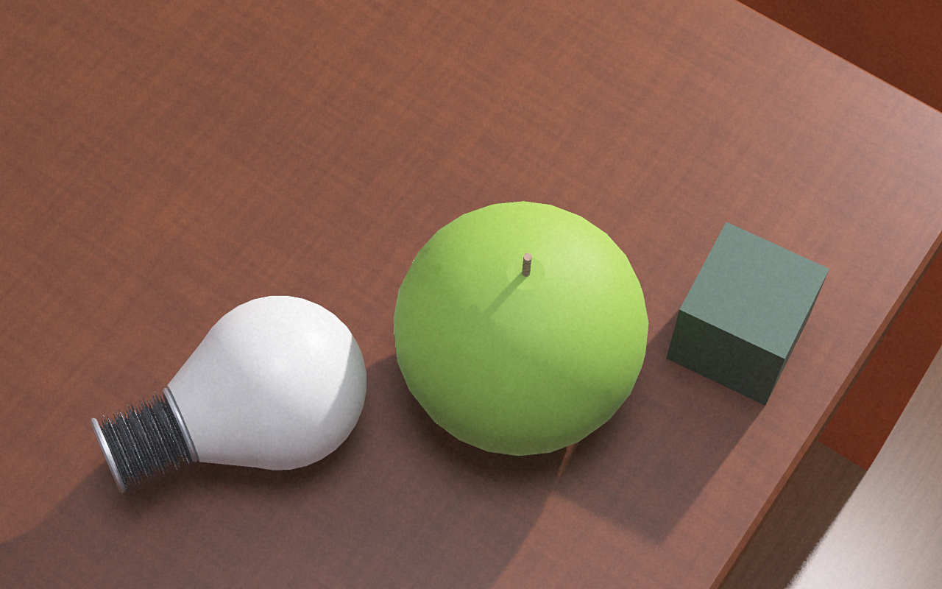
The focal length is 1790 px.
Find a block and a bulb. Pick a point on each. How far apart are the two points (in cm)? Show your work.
Block: at (745, 313), depth ≈ 57.0 cm
Bulb: at (249, 395), depth ≈ 53.9 cm
Gap across the image ≈ 15.6 cm
Depth gap = 57.0 - 53.9 = 3.1 cm
Distance = sqrt(gap across the image^2 + depth gap^2) = sqrt(15.6^2 + 3.1^2) = 15.9 cm
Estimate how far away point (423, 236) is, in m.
0.622
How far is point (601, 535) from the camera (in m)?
0.573
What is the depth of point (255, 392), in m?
0.539
